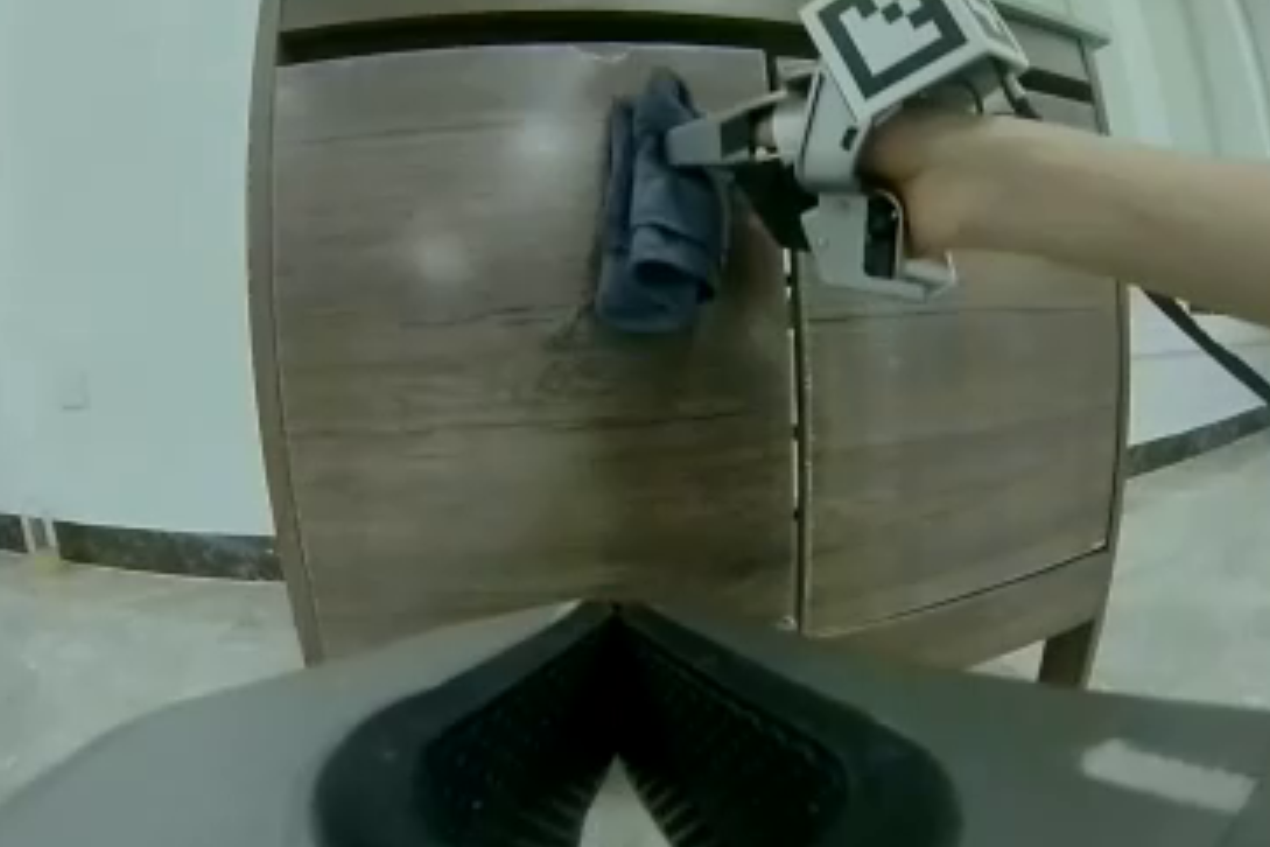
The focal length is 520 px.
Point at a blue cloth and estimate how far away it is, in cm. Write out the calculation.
Location: (659, 215)
Endpoints: (655, 335), (676, 77)
Apparent size = sqrt((676 - 655)^2 + (335 - 77)^2) = 259 px
Actual size ≈ 16.7 cm
Depth = focal length * actual size / apparent size = 520 * 16.7 / 259 = 33.5 cm
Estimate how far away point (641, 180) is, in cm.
31.7
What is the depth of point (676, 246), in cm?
30.8
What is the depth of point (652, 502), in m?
0.357
